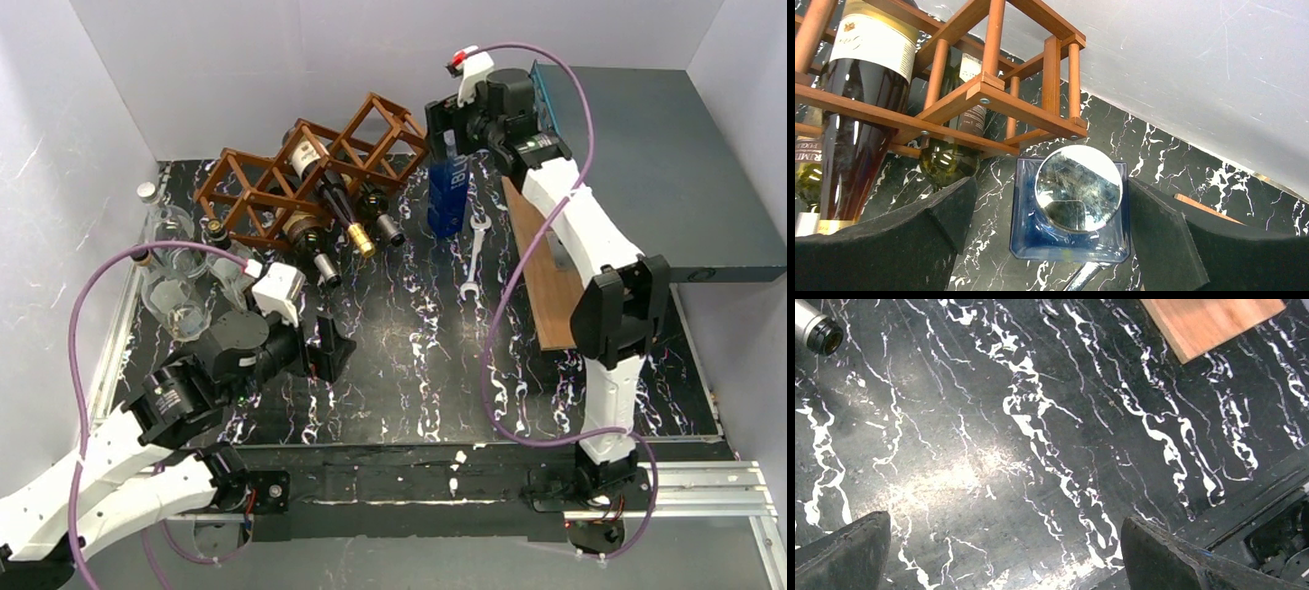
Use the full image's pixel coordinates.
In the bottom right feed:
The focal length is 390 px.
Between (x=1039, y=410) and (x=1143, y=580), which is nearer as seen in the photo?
(x=1143, y=580)

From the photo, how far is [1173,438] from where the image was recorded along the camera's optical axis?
0.488 meters

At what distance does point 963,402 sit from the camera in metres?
0.400

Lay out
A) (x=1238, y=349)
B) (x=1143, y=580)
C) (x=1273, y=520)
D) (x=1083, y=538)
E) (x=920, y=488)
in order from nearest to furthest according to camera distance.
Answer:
(x=1143, y=580) → (x=920, y=488) → (x=1083, y=538) → (x=1273, y=520) → (x=1238, y=349)

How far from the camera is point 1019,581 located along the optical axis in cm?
36.3

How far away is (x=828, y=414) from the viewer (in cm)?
34.5

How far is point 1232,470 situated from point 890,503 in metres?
0.406

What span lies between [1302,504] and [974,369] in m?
0.435

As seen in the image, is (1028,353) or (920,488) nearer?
(920,488)

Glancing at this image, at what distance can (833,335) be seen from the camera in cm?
28.7

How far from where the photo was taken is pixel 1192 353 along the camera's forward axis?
0.527m

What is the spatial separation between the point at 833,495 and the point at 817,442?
51mm

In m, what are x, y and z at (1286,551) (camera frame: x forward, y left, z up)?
(0.488, -0.281, -0.129)

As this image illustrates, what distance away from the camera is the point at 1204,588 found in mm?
89

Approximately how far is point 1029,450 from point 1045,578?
0.430ft

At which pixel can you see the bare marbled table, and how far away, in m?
[951,436], 0.384 m

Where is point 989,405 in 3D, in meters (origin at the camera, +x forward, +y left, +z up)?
(0.410, 0.066, 0.040)

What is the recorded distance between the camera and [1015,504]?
38.6 cm
